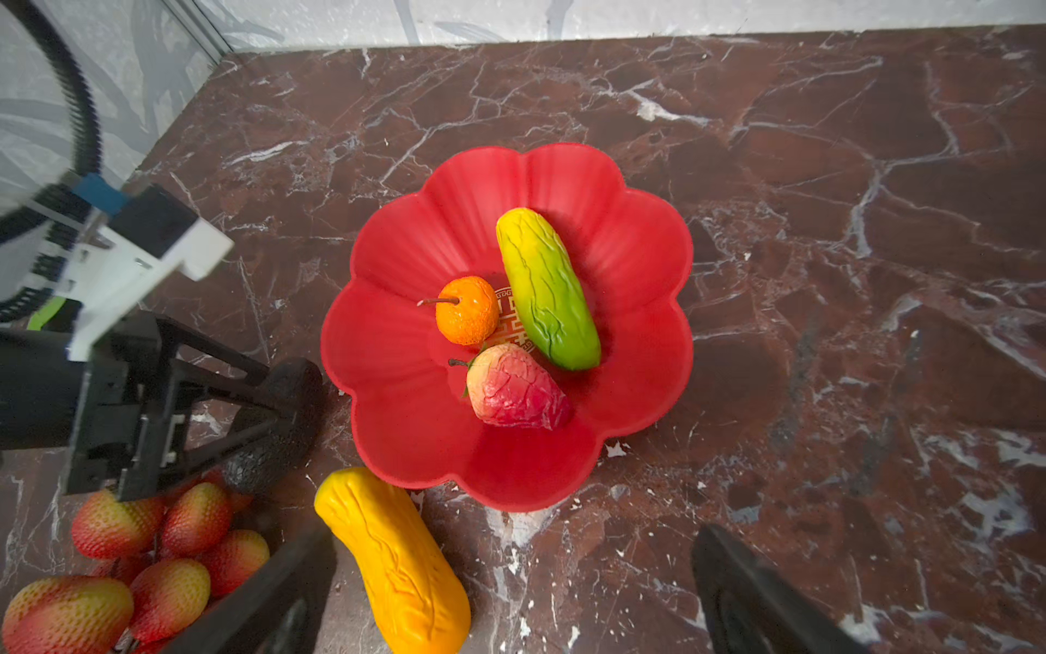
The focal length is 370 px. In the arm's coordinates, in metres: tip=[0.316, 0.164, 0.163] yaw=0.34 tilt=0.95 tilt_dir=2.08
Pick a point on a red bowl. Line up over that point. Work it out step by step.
Red bowl: at (426, 241)
Where the gripper would land: (566, 529)
Error right in the image ≈ -0.098 m
Error up in the image ≈ 0.205 m
Image right, in the arm's axes = (cos(yaw), sin(yaw)) = (cos(0.34), sin(0.34)) = (0.943, 0.333)
Image up, in the arm's axes = (-sin(yaw), cos(yaw)) = (-0.333, 0.943)
Move = error right × image right + error up × image up = -0.098 × (0.943, 0.333) + 0.205 × (-0.333, 0.943) = (-0.161, 0.161) m
New position = tip + move = (0.316, 0.164) + (-0.161, 0.161) = (0.155, 0.325) m
Distance to move = √((-0.161)² + 0.161²) = 0.228 m
Lined up already (within 0.02 m)? 0.228 ≥ 0.02, so no
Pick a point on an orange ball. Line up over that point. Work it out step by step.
Orange ball: at (466, 321)
Where the gripper would land: (566, 529)
Error right in the image ≈ -0.057 m
Error up in the image ≈ 0.124 m
Image right, in the arm's axes = (cos(yaw), sin(yaw)) = (cos(0.34), sin(0.34)) = (0.943, 0.333)
Image up, in the arm's axes = (-sin(yaw), cos(yaw)) = (-0.333, 0.943)
Move = error right × image right + error up × image up = -0.057 × (0.943, 0.333) + 0.124 × (-0.333, 0.943) = (-0.095, 0.098) m
New position = tip + move = (0.316, 0.164) + (-0.095, 0.098) = (0.221, 0.262) m
Distance to move = √((-0.095)² + 0.098²) = 0.136 m
Lined up already (within 0.02 m)? 0.136 ≥ 0.02, so no
